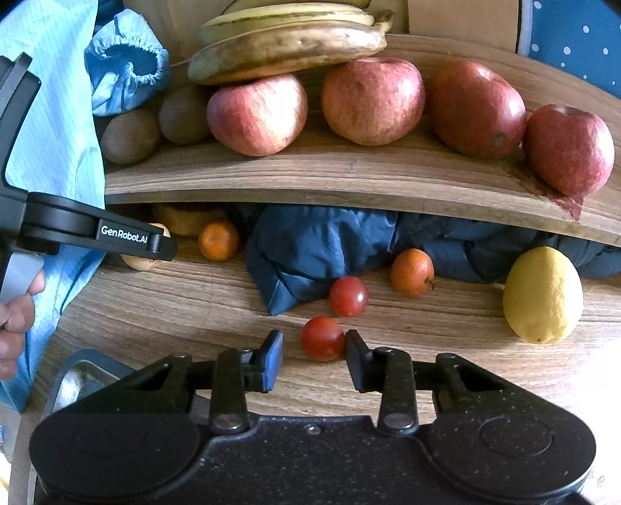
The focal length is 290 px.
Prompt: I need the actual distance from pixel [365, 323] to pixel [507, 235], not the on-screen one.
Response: 11.0cm

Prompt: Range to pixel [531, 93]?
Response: 14.6cm

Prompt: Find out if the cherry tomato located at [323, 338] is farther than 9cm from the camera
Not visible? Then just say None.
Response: yes

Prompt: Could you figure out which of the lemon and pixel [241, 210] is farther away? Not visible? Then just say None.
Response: pixel [241, 210]

